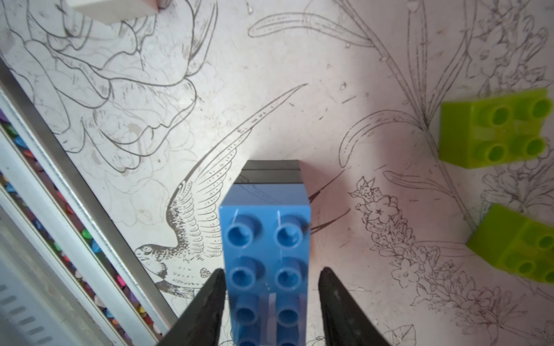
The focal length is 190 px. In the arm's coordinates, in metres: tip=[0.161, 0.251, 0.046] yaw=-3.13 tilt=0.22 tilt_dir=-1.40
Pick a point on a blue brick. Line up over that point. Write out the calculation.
Blue brick: pixel (264, 212)
Where the gripper would land: (273, 280)
Gap right in the image ≈ -0.003 m
Gap up in the image ≈ 0.043 m
Image right, in the arm's axes = (cos(yaw), sin(yaw)) = (cos(-3.13), sin(-3.13)) = (-1.000, -0.012)
Image up, in the arm's axes = (-sin(yaw), cos(yaw)) = (0.012, -1.000)
Move = gap right × image right + gap up × image up = -0.003 × (-1.000, -0.012) + 0.043 × (0.012, -1.000) = (0.004, -0.043) m
Target = tip + move = (0.161, 0.251) + (0.004, -0.043) = (0.165, 0.208) m
Length of the move = √(0.004² + (-0.043)²) = 0.043 m
Lined up before the move (within 0.02 m)? 0.043 ≥ 0.02, so no
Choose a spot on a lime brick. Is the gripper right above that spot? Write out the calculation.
Lime brick: pixel (489, 129)
Where the gripper would land: (273, 280)
Gap right in the image ≈ 0.099 m
Gap up in the image ≈ 0.067 m
Image right, in the arm's axes = (cos(yaw), sin(yaw)) = (cos(-3.13), sin(-3.13)) = (-1.000, -0.012)
Image up, in the arm's axes = (-sin(yaw), cos(yaw)) = (0.012, -1.000)
Move = gap right × image right + gap up × image up = 0.099 × (-1.000, -0.012) + 0.067 × (0.012, -1.000) = (-0.098, -0.068) m
Target = tip + move = (0.161, 0.251) + (-0.098, -0.068) = (0.063, 0.183) m
Length of the move = √((-0.098)² + (-0.068)²) = 0.119 m
Lined up (within 0.02 m)? 0.119 ≥ 0.02, so no
